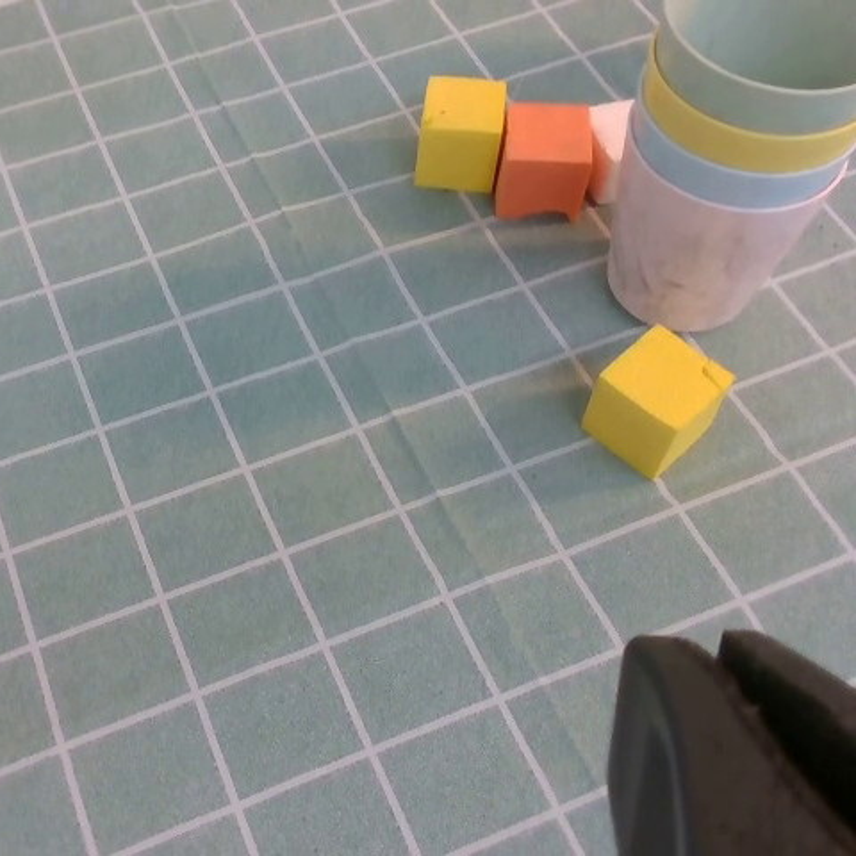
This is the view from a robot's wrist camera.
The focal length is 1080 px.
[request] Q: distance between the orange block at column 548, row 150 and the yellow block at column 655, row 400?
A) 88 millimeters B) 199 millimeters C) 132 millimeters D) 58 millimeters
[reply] C
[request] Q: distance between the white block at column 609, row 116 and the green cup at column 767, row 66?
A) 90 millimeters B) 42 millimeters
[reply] A
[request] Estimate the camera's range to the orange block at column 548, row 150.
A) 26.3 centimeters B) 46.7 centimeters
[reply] B
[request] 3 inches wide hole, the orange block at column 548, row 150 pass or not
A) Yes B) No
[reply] A
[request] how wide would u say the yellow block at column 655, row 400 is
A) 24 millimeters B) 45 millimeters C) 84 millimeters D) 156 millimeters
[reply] B
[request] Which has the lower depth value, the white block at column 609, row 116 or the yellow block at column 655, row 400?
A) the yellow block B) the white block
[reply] A
